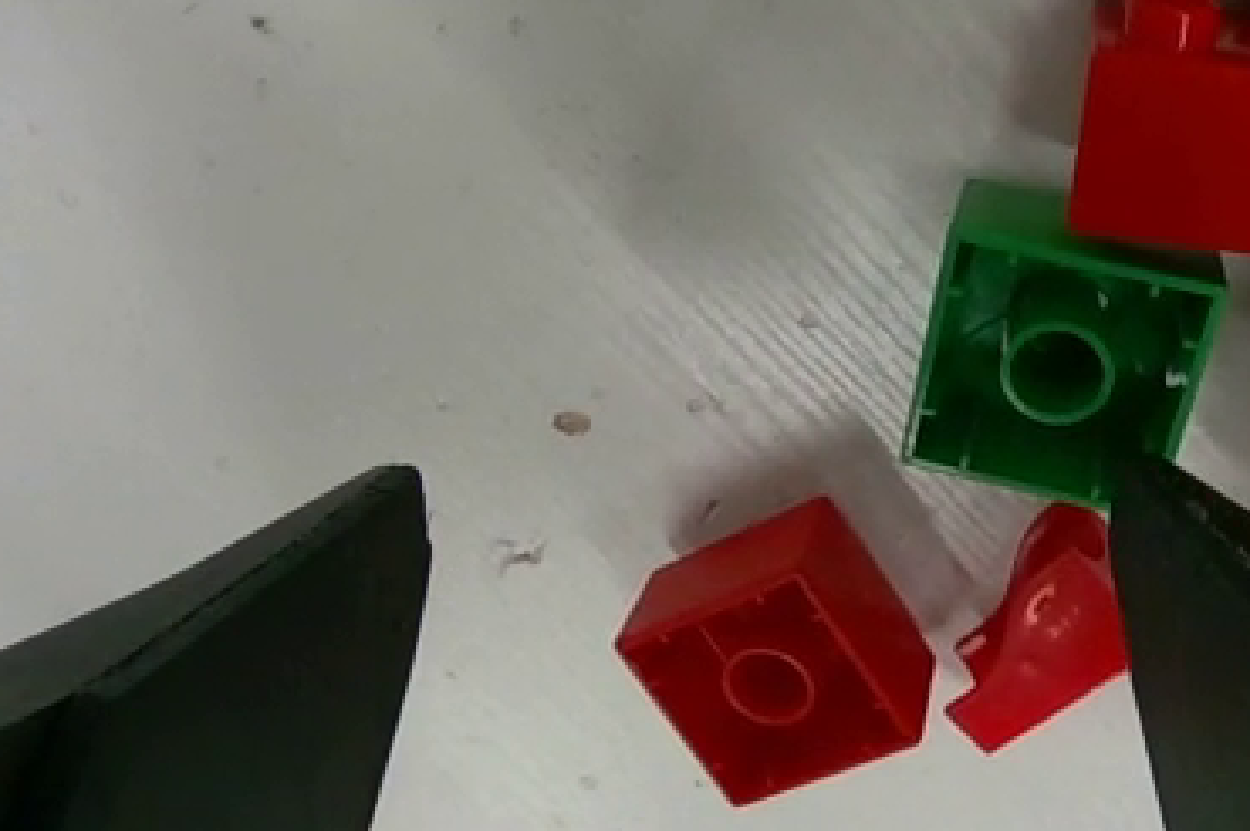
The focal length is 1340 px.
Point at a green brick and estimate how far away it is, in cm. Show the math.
Location: (1065, 353)
Endpoints: (935, 314), (1197, 380)
Size in pixels = sqrt((1197 - 935)^2 + (380 - 314)^2) = 270 px
Real size: about 3.1 cm
Distance from the camera = focal length * real size / size in pixels = 1340 * 3.1 / 270 = 15.4 cm
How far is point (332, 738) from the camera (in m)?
0.118
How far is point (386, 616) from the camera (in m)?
0.134
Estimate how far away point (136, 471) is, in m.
0.218
